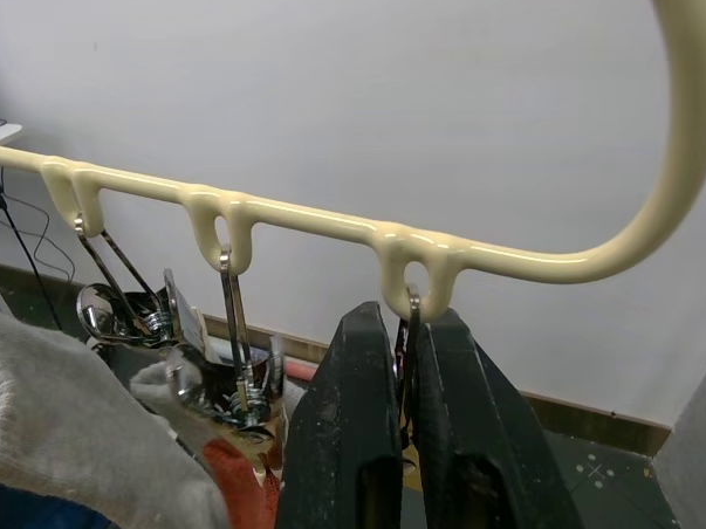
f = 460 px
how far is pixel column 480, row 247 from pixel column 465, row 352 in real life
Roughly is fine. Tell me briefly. Somewhere around 2 cm.
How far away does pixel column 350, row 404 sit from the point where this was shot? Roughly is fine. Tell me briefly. 7 cm, roughly.
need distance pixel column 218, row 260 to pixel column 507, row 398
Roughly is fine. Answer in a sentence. They're about 7 cm apart.
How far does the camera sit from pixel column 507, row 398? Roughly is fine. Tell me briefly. Estimated at 7 cm.
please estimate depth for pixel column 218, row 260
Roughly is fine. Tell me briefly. 11 cm, roughly.
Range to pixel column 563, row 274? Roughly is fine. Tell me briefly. Close to 7 cm.
